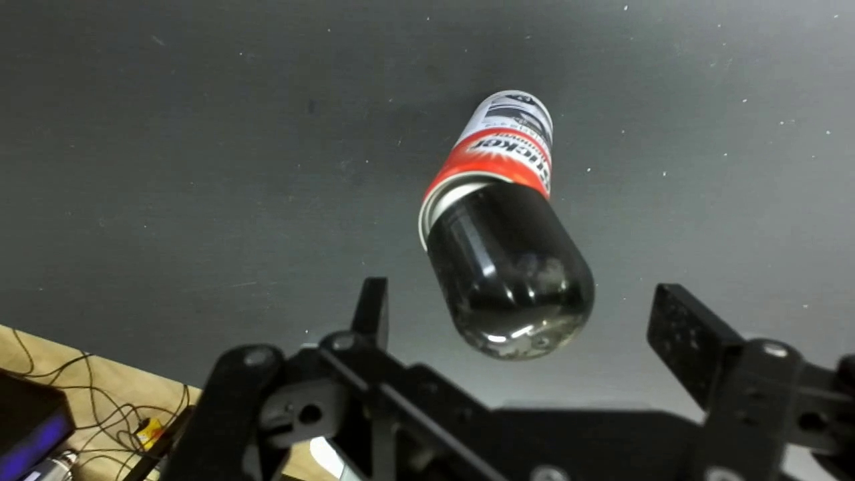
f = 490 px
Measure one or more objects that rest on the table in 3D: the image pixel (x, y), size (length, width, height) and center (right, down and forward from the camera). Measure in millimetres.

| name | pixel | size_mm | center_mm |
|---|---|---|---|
| spray can | [515, 285] | [65, 41, 193] | [42, -30, 235] |

